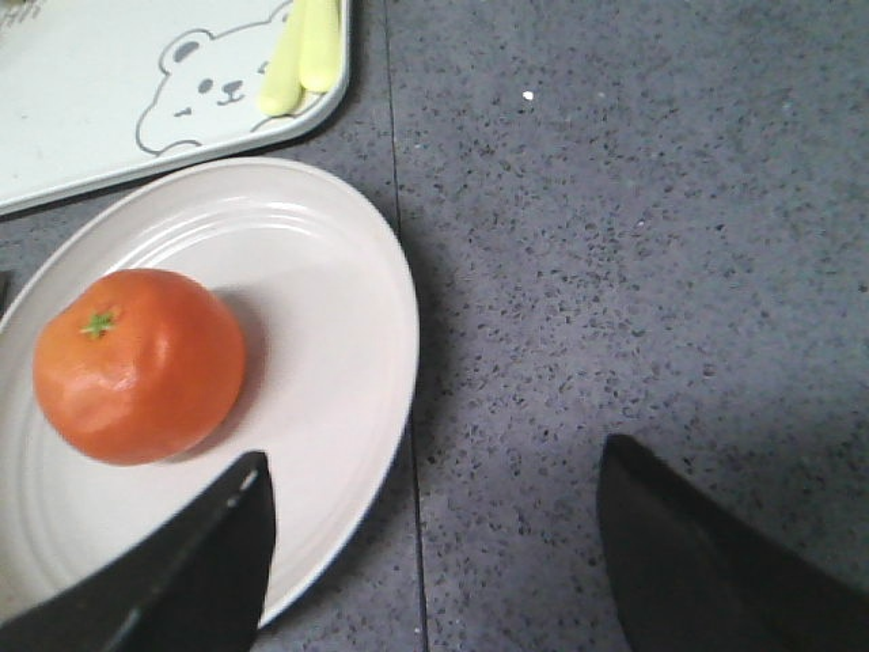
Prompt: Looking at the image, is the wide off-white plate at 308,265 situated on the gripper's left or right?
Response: Left, no doubt.

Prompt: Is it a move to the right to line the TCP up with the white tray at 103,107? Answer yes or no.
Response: no

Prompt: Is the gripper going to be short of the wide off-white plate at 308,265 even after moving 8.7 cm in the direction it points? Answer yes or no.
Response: yes

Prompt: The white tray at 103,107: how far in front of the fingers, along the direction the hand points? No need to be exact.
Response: Still 30 cm.

